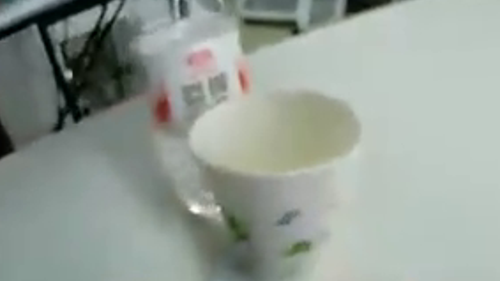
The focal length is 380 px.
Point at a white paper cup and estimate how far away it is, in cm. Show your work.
Pixel: (274, 133)
Opposite edges: (257, 94), (324, 246)
Size in pixels = sqrt((324 - 257)^2 + (246 - 94)^2) = 166 px
Physical size: about 8.0 cm
Depth = focal length * physical size / size in pixels = 380 * 8.0 / 166 = 18.3 cm
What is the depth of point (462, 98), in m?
0.31
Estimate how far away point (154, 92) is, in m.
0.18
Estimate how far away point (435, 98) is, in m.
0.32
